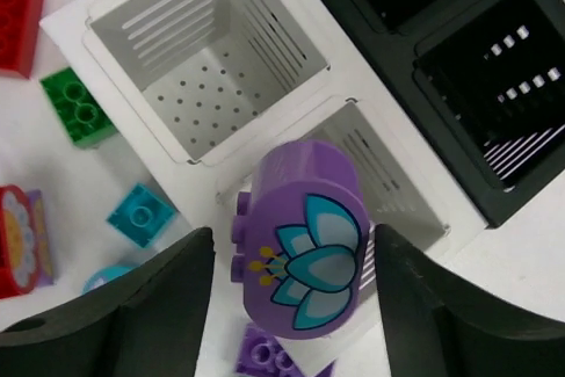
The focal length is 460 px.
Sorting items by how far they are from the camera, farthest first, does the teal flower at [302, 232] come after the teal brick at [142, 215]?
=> yes
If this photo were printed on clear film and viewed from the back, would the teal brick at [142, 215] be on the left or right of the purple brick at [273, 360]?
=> right
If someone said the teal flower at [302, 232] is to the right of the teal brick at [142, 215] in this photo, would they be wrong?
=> no
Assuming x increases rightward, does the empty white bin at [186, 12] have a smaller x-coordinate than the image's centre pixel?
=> yes
